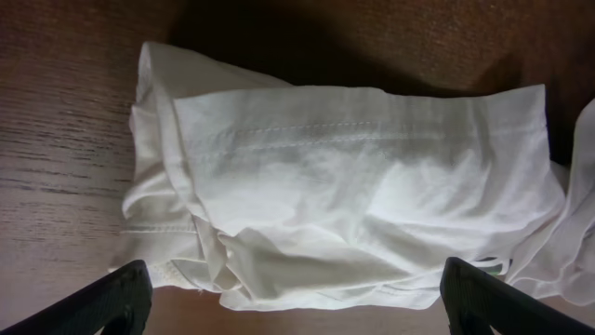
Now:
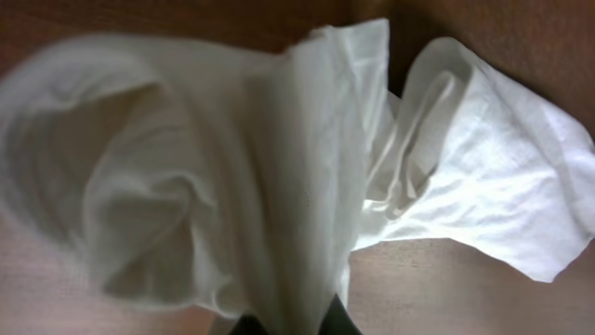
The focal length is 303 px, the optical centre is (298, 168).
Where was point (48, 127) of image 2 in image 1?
out of view
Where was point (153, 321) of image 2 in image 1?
out of view
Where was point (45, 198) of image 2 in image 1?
out of view
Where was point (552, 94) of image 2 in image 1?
out of view
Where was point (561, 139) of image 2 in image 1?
out of view
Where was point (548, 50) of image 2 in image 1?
out of view
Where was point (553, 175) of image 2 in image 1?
out of view
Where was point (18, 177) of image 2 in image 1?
out of view
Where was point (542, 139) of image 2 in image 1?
out of view
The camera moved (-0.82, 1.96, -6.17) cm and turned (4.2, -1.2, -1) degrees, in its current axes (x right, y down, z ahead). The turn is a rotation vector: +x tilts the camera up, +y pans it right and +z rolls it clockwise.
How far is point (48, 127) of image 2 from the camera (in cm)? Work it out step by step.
Match in image 1: out of view, so can't triangulate
Depth by eye ≈ 19.8 cm
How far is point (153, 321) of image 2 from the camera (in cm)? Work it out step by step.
Match in image 1: out of view, so can't triangulate
Depth by eye ≈ 29.4 cm
